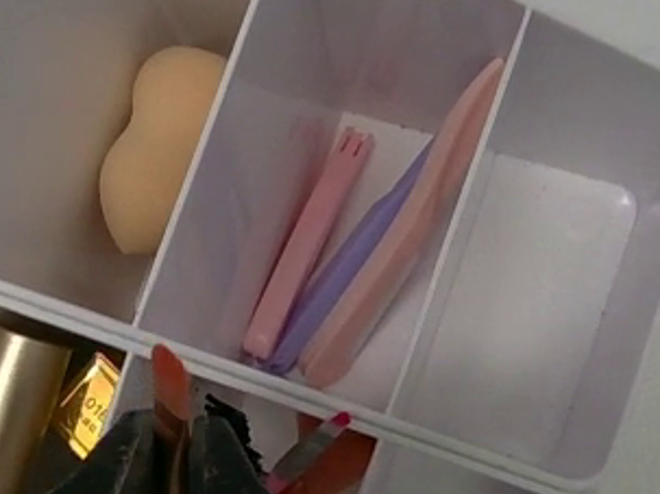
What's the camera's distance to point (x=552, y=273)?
about 26.7 cm
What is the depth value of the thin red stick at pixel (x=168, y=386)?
about 14.9 cm
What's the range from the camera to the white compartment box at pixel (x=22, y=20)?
about 17.5 cm
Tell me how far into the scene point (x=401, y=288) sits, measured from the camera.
about 26.8 cm
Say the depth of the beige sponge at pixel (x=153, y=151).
about 21.5 cm
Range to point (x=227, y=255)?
about 20.4 cm
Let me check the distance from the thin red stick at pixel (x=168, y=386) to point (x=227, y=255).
about 6.0 cm
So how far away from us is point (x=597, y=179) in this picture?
about 26.9 cm
